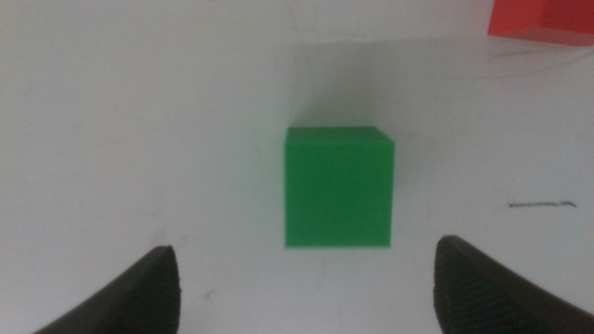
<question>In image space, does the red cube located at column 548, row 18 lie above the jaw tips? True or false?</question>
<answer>true</answer>
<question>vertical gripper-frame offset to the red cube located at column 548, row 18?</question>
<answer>up: 6.7 centimeters</answer>
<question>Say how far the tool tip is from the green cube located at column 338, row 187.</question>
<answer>7.1 centimeters</answer>
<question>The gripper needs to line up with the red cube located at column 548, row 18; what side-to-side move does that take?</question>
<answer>right: 10.2 centimeters</answer>
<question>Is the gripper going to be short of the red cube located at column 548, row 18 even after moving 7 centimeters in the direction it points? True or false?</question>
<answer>true</answer>
